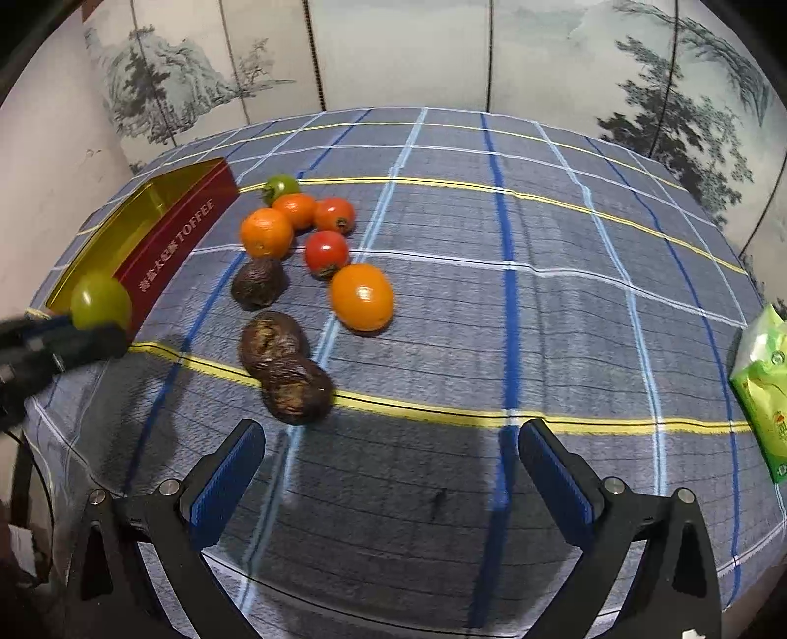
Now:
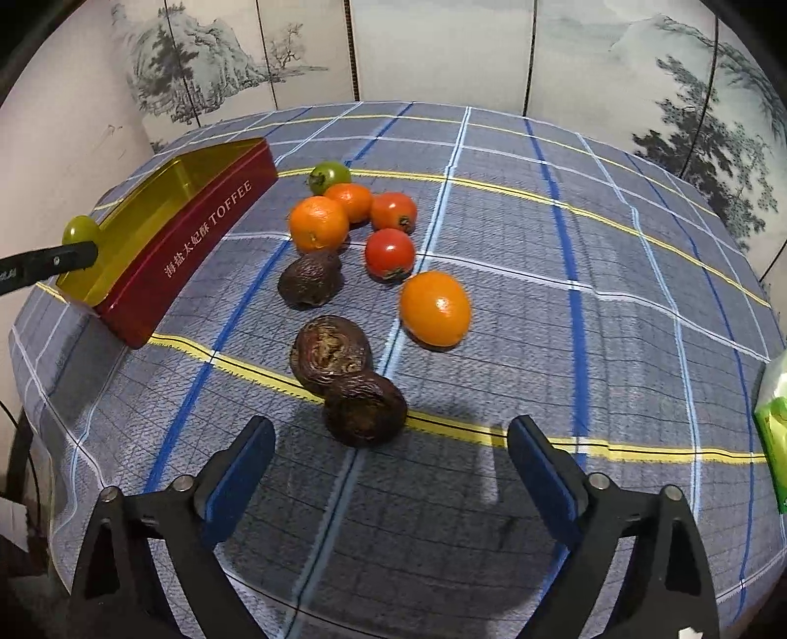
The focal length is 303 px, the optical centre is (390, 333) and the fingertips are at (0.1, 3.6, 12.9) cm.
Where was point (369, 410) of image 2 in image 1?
[295, 388]
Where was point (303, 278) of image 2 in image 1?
[248, 282]
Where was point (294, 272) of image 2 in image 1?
[241, 277]
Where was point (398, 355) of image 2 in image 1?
[332, 342]
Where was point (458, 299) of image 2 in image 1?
[379, 287]
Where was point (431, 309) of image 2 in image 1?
[354, 298]
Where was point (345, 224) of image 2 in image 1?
[289, 231]
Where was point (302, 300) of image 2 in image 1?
[252, 301]
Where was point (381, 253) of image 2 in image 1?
[316, 253]
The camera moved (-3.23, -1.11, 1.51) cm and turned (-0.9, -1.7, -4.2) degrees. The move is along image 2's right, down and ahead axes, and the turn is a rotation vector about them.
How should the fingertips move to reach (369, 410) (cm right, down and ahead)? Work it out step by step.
Match in image 1: (295, 388)
Lens distortion: small
Without the rotation = (295, 388) rotated by (0.9, 1.7, 4.2) degrees = (301, 376)
Parallax in x = 301 - 369 = -68 px
Pixels from centre = 301 - 390 = -89 px
Depth = (focal length · move right - pixels from centre · move ahead) / parallax = (303 · (-3.23) - (-89) · 1.51) / (-68) = (-978.69 - (-134.39)) / (-68) = -844.3 / (-68) = 12.4 cm
Right of the camera = (x - centre x) · depth / focal length = (369 - 390) · 12.4 / 303 = -0.9 cm
Down from the camera = (y - centre y) · depth / focal length = (410 - 333) · 12.4 / 303 = 3.2 cm
From the fingertips = (right, down, depth) - fingertips = (-0.9, 3.2, 12.4) - (0.1, 3.6, 12.9) = (-1.0, -0.4, -0.5) cm
If I closed now, would that point be between the fingertips? yes
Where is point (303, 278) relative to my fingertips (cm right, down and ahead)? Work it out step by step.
Match in image 1: (248, 282)
Lens distortion: too large to triangulate
Depth ≈ 15.6 cm
Right of the camera ≈ -4.7 cm
Down from the camera ≈ -2.9 cm
From the fingertips = (right, down, depth) - fingertips = (-4.7, -2.9, 15.6) - (0.1, 3.6, 12.9) = (-4.8, -6.5, 2.7) cm
If I closed now, would that point be between the fingertips? no
